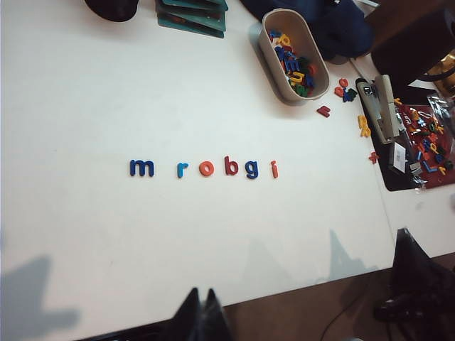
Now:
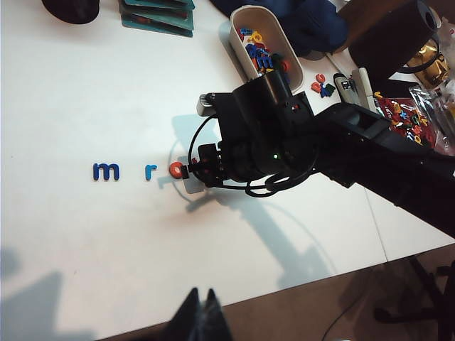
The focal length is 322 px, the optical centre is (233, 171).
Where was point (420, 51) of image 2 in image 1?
[441, 60]
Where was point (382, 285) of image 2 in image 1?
[383, 286]
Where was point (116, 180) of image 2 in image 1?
[150, 176]
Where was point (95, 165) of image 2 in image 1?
[132, 161]
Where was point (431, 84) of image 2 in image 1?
[448, 93]
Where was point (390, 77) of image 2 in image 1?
[410, 84]
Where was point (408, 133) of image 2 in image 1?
[424, 141]
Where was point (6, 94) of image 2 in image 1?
[50, 89]
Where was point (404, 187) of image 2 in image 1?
moved
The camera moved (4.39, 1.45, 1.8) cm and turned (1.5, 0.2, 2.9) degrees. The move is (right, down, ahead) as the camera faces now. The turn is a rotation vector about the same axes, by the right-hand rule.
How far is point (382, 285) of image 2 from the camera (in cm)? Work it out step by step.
In image 1: (383, 286)
Lens distortion: small
With the camera's turn undone = (383, 286) rotated by (-1.5, -0.2, -2.9) degrees = (389, 288)
Parallax in x = 389 - 382 = 7 px, too small to triangulate
Depth by eye ≈ 166.3 cm
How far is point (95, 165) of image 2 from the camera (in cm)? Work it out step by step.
In image 1: (132, 161)
Lens distortion: small
With the camera's turn undone = (132, 161) rotated by (-1.5, -0.2, -2.9) degrees = (131, 175)
Parallax in x = 131 - 95 = 36 px
Pixels from centre = 131 - 233 = -102 px
Depth = (focal length * move right - pixels from centre * move ahead) / parallax = (322 * 4.39 - (-102) * 1.8) / 36 = (1413.58 - (-183.6)) / 36 = 1597.18 / 36 = 44.4 cm
